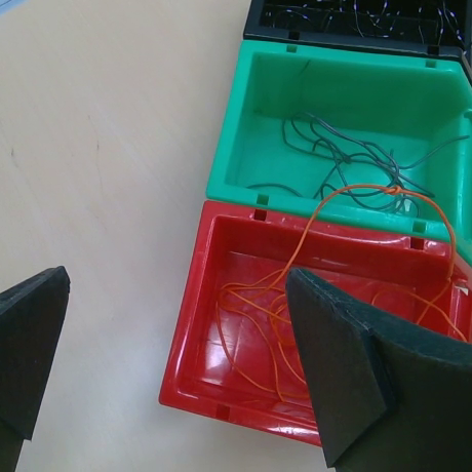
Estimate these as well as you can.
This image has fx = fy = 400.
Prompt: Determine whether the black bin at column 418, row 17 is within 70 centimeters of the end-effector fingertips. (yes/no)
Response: Yes

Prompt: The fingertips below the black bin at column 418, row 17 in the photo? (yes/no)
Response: Yes

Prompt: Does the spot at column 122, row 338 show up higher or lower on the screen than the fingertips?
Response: Lower

